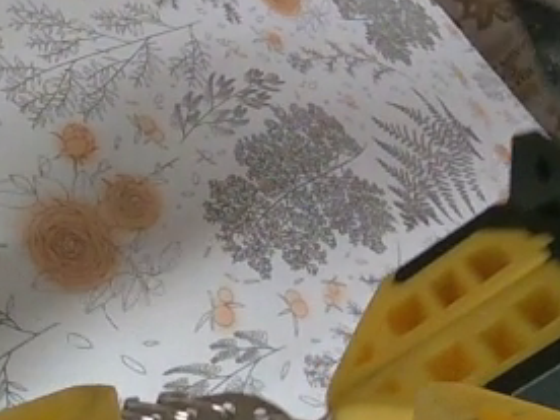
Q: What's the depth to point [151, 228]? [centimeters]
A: 37.4
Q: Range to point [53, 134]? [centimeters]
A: 36.7
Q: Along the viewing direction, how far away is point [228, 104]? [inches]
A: 18.0
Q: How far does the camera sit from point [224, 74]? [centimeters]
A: 46.9
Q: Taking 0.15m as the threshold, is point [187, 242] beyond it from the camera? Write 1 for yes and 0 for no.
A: 1
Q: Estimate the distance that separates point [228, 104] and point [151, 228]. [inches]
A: 4.4
